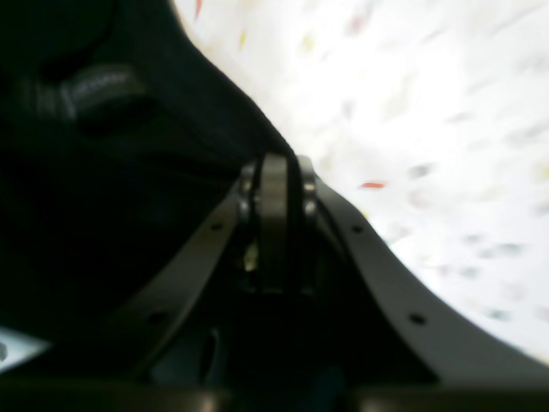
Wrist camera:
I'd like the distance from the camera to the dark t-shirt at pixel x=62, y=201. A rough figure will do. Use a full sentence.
From the viewpoint of this photo, the dark t-shirt at pixel x=62, y=201 is 177 millimeters away.
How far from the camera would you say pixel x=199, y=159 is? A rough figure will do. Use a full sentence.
From the lens, pixel x=199, y=159 is about 160 millimeters away.
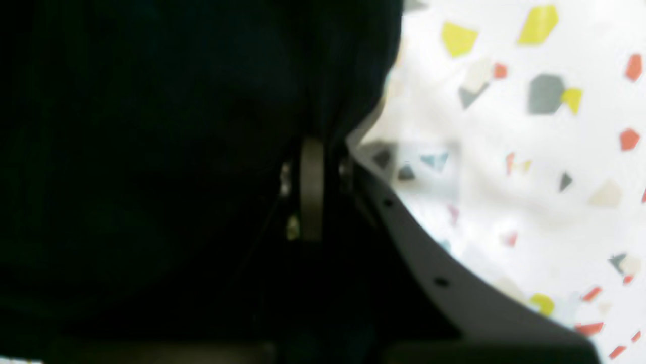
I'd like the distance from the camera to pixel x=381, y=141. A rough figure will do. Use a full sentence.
From the viewpoint of this photo, pixel x=381, y=141 is 108 millimeters away.
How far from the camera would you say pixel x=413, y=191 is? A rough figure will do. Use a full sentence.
From the lens, pixel x=413, y=191 is about 114 millimeters away.
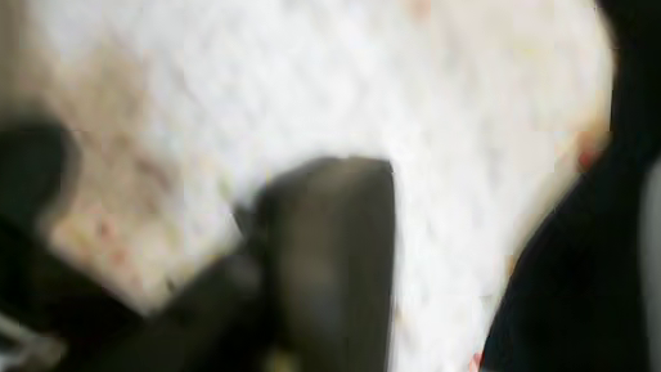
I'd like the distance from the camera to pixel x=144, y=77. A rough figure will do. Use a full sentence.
From the viewpoint of this photo, pixel x=144, y=77 is 408 millimeters away.
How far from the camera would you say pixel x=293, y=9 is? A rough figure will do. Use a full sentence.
From the lens, pixel x=293, y=9 is about 329 millimeters away.
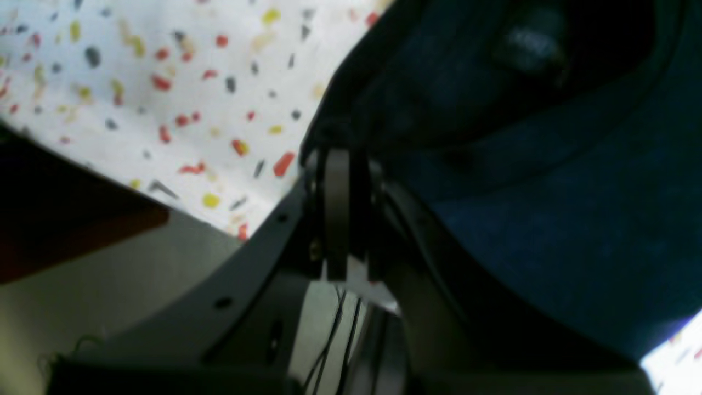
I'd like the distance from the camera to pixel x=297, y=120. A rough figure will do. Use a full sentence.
From the viewpoint of this photo, pixel x=297, y=120 is 183 millimeters away.
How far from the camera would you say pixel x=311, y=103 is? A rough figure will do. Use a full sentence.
From the lens, pixel x=311, y=103 is about 178 millimeters away.
